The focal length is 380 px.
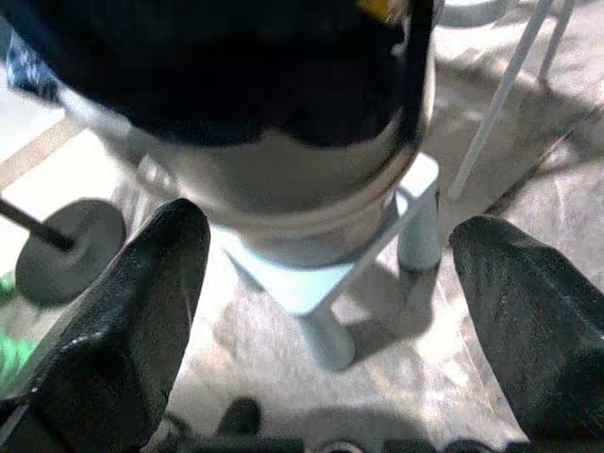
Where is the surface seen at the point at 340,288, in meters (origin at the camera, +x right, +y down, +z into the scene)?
(0.051, 0.087, 0.509)

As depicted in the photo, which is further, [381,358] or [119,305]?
[381,358]

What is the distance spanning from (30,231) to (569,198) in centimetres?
115.5

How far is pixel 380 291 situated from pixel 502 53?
70.8 centimetres

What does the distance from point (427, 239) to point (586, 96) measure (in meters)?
0.556

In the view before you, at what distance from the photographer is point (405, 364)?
678mm

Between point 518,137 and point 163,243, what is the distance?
950 millimetres

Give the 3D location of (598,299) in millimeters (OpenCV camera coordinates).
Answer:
(50, 13, 63)

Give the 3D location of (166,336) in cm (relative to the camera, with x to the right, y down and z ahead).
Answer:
(-2.6, 2.2, 7.3)

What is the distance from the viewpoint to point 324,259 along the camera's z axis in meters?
0.484

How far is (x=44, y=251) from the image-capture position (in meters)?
0.953

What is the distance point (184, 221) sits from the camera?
8.6 centimetres

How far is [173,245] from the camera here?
0.077 m

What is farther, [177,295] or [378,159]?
[378,159]

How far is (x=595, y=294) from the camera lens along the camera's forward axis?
0.211 feet

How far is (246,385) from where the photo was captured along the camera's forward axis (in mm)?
721

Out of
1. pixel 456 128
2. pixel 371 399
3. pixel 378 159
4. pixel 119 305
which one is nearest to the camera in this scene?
pixel 119 305

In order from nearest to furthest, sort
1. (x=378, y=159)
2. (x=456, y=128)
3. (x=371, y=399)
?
(x=378, y=159) < (x=371, y=399) < (x=456, y=128)

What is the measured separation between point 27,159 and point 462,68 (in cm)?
126.3

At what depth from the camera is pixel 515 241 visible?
0.081m

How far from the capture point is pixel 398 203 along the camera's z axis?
0.532 metres

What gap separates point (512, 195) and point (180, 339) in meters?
0.851
